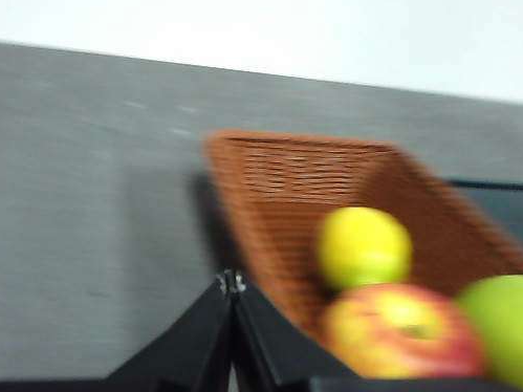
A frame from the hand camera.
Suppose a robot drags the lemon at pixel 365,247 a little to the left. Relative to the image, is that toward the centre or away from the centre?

toward the centre

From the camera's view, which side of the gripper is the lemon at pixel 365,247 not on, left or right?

left

